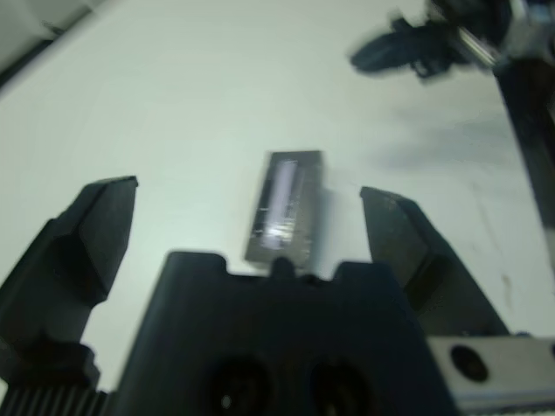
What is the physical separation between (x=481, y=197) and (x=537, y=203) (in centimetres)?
5.7

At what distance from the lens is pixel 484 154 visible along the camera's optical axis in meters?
0.320

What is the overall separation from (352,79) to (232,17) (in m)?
0.335

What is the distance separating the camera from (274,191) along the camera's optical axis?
270 millimetres

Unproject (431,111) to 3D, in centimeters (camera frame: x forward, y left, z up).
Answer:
(37.0, -21.4, 13.5)

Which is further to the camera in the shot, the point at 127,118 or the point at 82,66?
the point at 82,66

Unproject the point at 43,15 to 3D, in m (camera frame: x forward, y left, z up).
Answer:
(1.818, 1.806, 1.494)

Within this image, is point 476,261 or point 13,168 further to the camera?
point 13,168

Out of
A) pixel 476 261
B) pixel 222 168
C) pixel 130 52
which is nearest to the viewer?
pixel 476 261

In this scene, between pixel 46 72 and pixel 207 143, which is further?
pixel 46 72

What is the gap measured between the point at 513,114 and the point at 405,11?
1.125ft

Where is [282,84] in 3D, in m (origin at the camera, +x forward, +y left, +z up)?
(0.417, -0.008, 0.199)

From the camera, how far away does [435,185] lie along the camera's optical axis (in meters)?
0.299

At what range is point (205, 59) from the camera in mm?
463

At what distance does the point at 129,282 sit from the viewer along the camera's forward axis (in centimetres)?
24.2

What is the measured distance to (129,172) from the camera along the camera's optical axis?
31.9cm

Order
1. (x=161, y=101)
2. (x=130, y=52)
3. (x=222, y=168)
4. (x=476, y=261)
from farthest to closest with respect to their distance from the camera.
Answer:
(x=130, y=52) → (x=161, y=101) → (x=222, y=168) → (x=476, y=261)

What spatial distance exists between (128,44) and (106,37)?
0.243ft

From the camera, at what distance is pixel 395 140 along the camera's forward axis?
341 mm

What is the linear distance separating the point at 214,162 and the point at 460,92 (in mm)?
373

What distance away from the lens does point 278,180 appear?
0.910ft

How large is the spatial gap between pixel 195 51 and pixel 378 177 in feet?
1.364

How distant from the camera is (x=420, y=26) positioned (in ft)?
0.791
